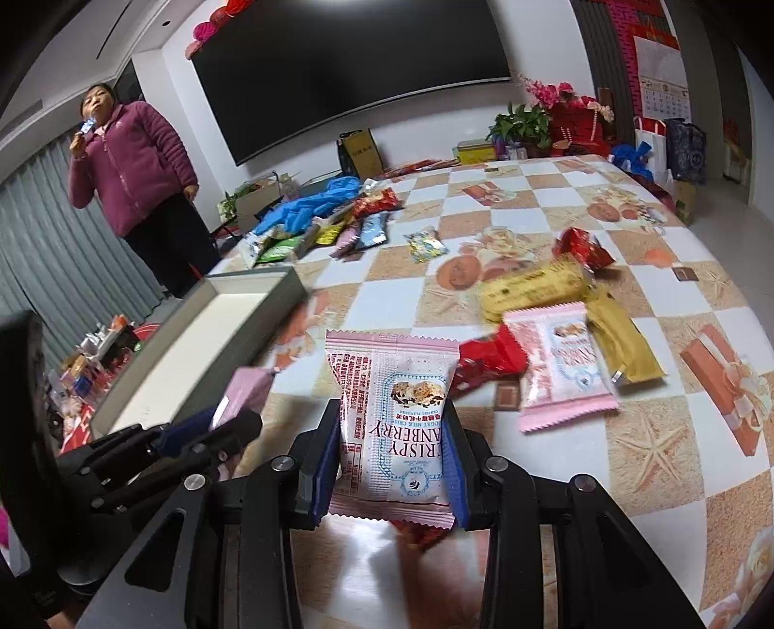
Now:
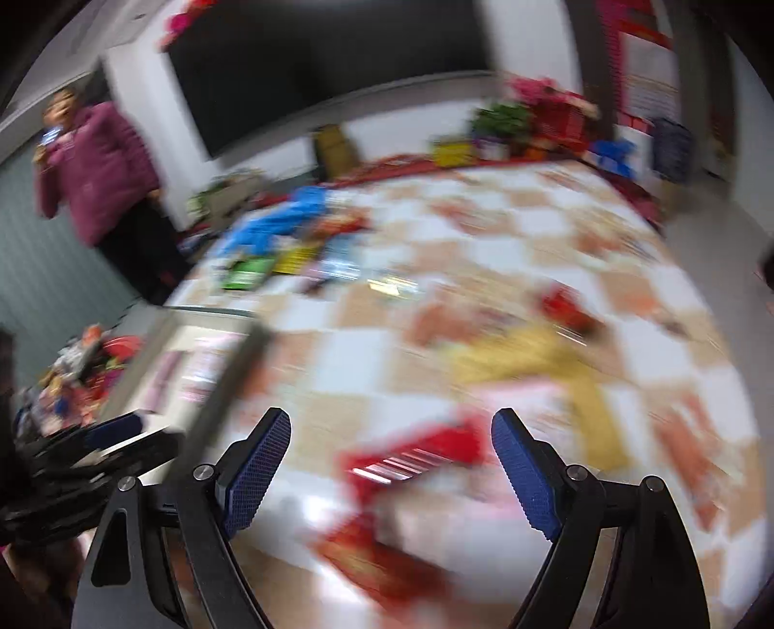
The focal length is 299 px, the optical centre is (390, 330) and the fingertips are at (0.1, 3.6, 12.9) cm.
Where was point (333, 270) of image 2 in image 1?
[366, 238]
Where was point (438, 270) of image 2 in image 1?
[464, 234]
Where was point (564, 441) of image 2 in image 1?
[593, 356]
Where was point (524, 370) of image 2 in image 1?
[548, 299]
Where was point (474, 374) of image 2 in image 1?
[501, 305]
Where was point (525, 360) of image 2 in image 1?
[548, 289]
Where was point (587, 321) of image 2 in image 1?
[607, 265]
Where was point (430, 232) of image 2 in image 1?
[457, 207]
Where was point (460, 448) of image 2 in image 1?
[490, 366]
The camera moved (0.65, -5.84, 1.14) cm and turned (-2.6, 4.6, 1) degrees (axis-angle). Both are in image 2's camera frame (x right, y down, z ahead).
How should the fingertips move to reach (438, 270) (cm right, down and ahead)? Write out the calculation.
In image 1: (464, 234)
Lens distortion: too large to triangulate
Depth ~ 28.8 cm
Right of the camera = (x - centre x) * depth / focal length = (438 - 390) * 28.8 / 299 = 4.6 cm
Down from the camera = (y - centre y) * depth / focal length = (270 - 330) * 28.8 / 299 = -5.8 cm
From the fingertips = (right, down, depth) - fingertips = (4.6, -5.8, 28.8) - (0.1, 3.6, 12.9) = (4.5, -9.4, 15.9) cm
Is that point where the fingertips would close? no
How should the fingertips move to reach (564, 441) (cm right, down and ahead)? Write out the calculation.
In image 1: (593, 356)
Lens distortion: too large to triangulate
Depth ~ 13.7 cm
Right of the camera ~ 9.6 cm
Down from the camera ~ 6.1 cm
From the fingertips = (right, down, depth) - fingertips = (9.6, 6.1, 13.7) - (0.1, 3.6, 12.9) = (9.5, 2.5, 0.8) cm
Is that point where the fingertips would close? no
